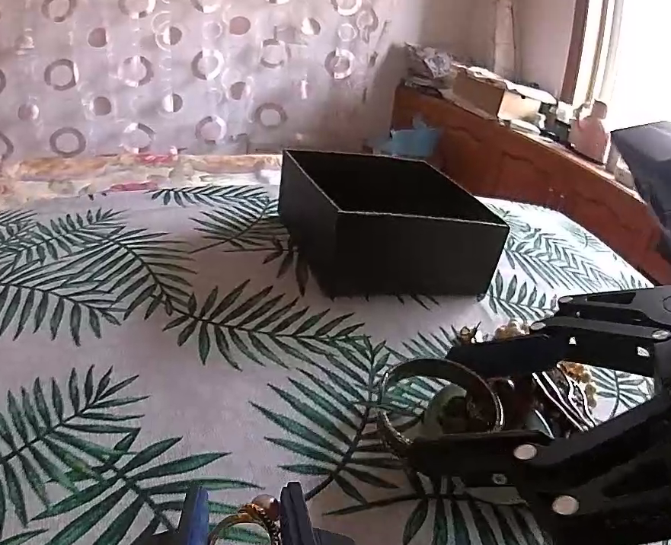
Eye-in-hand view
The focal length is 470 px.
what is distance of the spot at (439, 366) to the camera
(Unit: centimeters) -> 21.1 cm
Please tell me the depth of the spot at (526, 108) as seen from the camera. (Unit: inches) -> 70.8 in
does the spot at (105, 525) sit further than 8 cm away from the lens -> yes
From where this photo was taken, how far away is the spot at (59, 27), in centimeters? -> 154.2 cm
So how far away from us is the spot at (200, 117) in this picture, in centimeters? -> 203.4 cm
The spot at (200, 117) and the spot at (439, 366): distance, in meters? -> 2.082 m
